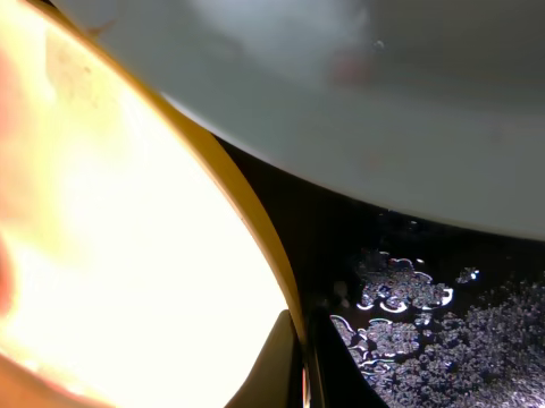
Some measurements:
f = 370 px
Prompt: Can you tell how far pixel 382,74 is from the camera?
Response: 0.065 m

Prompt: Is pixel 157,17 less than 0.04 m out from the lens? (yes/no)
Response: No

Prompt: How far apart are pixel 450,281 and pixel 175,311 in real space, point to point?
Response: 0.073 m

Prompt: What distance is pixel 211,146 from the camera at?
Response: 0.082 m

